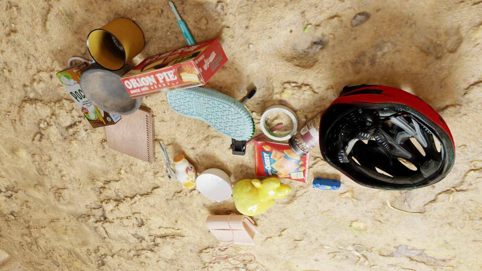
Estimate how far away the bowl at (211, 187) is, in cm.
105.8
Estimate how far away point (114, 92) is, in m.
0.879
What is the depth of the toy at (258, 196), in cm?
100.1
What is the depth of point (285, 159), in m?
0.909
